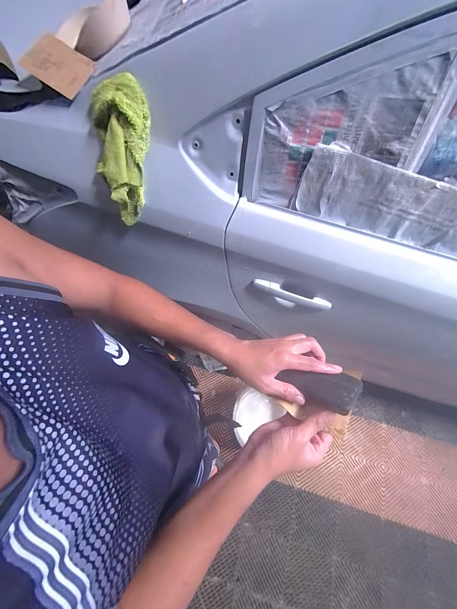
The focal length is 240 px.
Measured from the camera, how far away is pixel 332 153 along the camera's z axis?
44.4 cm

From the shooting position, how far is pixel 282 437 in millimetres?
328

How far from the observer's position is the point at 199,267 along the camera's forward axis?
68.1 centimetres

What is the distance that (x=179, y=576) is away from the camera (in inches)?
10.94

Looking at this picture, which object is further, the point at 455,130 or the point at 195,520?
the point at 455,130

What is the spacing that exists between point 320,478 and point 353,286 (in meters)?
1.063

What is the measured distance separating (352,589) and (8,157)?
73.02 inches

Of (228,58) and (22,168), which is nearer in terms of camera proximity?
(228,58)

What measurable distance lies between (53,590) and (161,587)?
0.168 metres

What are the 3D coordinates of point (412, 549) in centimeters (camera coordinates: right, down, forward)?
(75.8, 101.3, 100.2)

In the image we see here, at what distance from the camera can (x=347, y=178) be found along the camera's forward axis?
0.465 metres

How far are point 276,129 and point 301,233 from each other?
0.671 ft

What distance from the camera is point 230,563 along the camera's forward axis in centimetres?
100.2

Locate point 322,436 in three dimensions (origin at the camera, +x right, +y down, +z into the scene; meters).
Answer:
(0.133, 0.188, 0.346)

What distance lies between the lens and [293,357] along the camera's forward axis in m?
0.361

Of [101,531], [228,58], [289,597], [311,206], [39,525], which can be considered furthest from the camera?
[289,597]

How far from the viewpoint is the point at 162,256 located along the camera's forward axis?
0.691 meters

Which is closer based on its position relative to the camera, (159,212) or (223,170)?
(223,170)

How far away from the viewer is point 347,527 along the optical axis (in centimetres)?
105.6

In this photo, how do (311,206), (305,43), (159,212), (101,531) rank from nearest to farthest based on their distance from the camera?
(101,531) < (305,43) < (311,206) < (159,212)

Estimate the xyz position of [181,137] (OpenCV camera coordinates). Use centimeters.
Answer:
(-10.0, -35.4, 51.5)

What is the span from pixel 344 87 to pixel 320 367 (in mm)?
450

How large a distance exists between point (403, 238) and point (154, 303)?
0.514 meters
